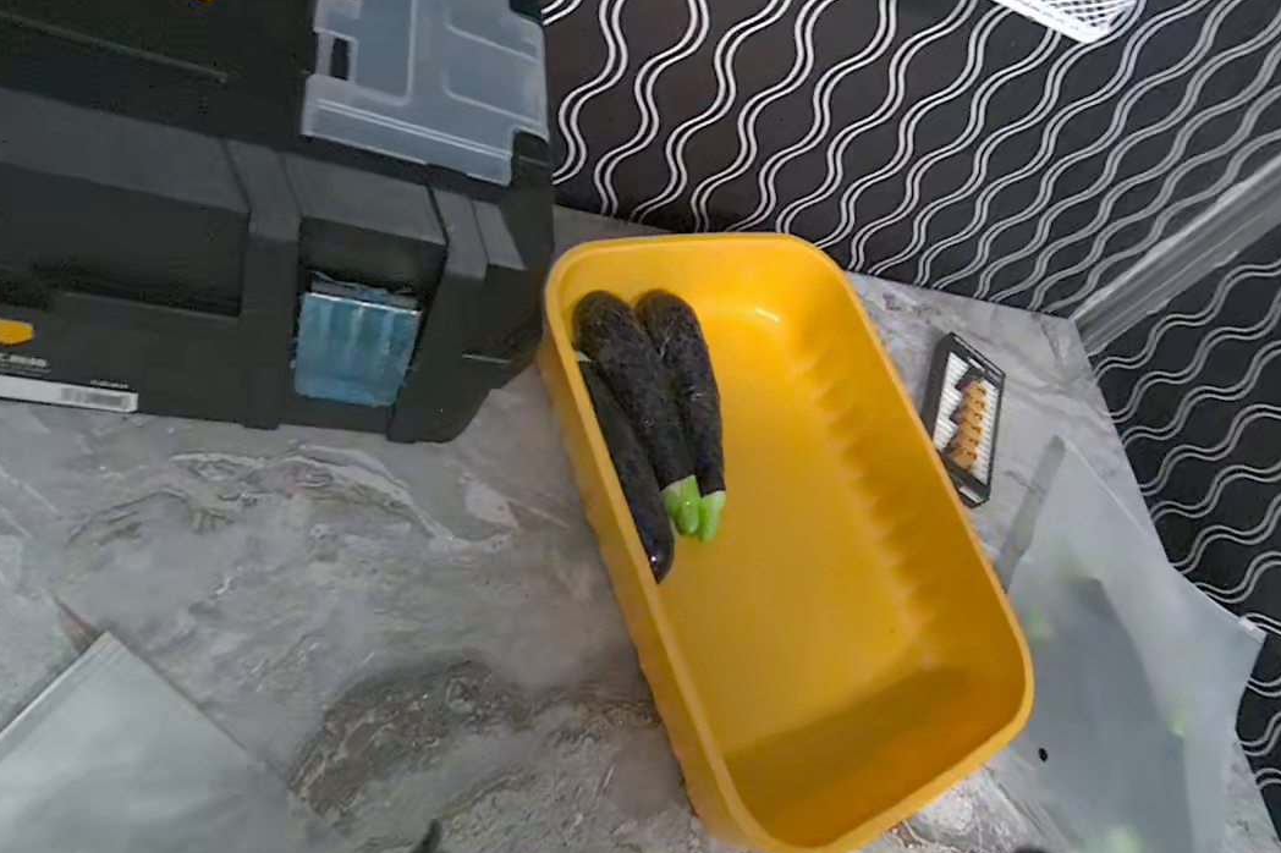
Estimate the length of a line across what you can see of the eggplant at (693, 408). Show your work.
Actual size ≈ 14.8 cm
Edge pixels: (662, 290), (721, 510)
Size in pixels = √((721 − 662)² + (510 − 290)²) = 228 px
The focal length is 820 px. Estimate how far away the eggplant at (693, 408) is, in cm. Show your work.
Distance from the camera = focal length × actual size / size in pixels = 820 × 14.8 / 228 = 53.2 cm
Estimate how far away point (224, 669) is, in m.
0.375
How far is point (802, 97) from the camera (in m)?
0.594
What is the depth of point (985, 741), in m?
0.484
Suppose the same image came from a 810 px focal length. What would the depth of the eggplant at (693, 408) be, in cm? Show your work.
Distance from the camera = focal length × actual size / size in pixels = 810 × 14.8 / 228 = 52.6 cm
